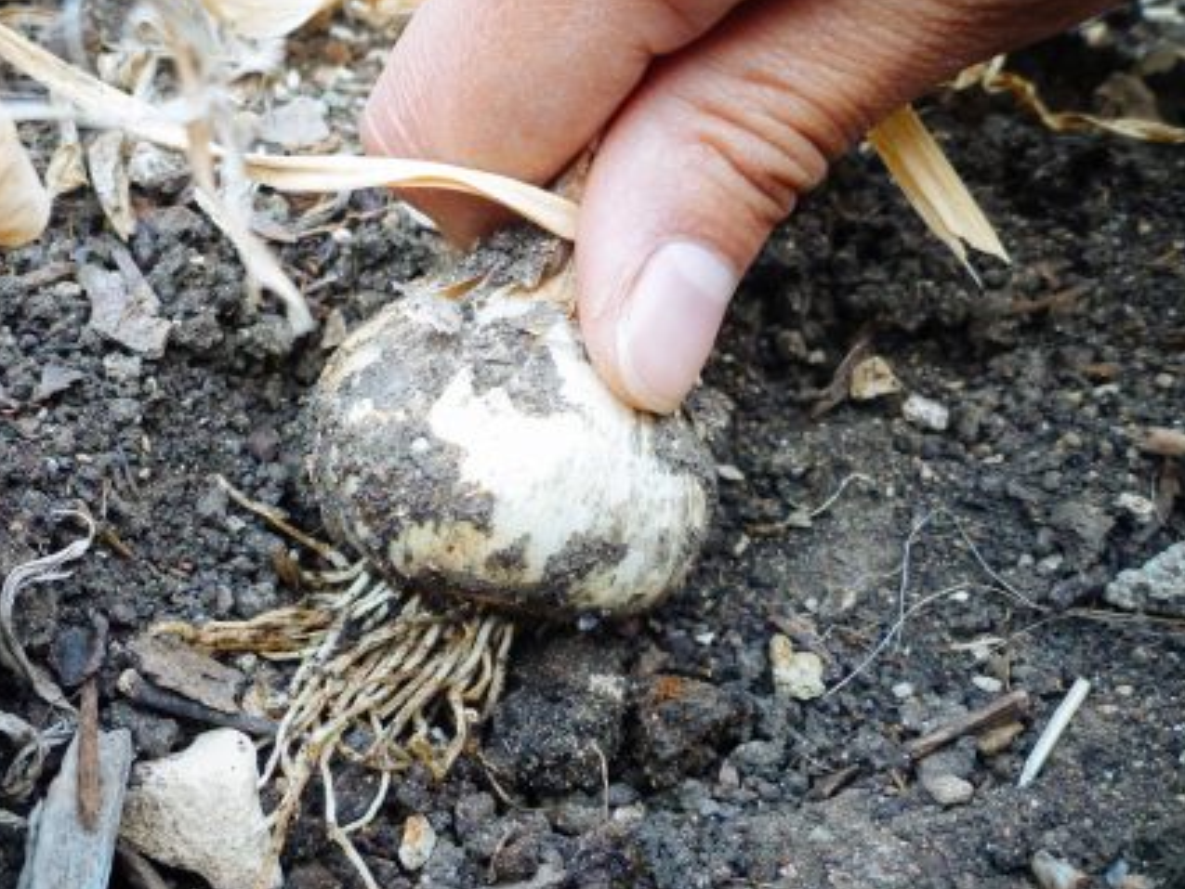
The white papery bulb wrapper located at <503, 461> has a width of 4.7 cm.
